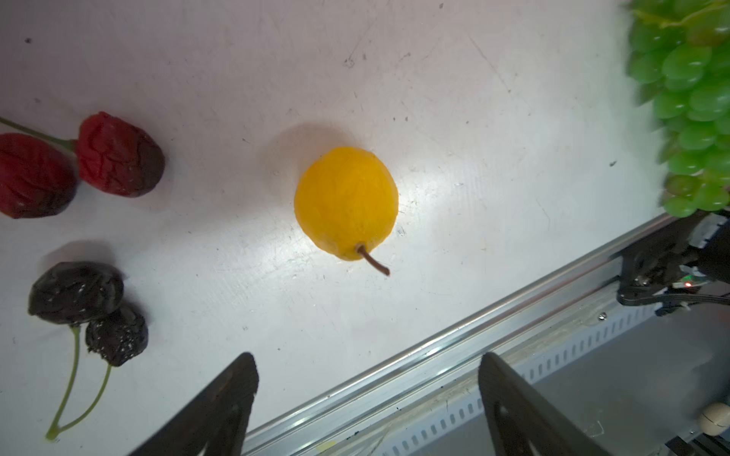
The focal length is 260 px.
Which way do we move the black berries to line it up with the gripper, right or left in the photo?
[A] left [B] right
B
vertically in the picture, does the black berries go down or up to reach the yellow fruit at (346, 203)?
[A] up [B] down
A
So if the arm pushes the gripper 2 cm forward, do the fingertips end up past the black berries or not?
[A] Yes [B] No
B
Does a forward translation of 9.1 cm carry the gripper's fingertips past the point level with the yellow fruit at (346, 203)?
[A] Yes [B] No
A
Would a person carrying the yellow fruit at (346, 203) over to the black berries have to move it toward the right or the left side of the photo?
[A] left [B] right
A
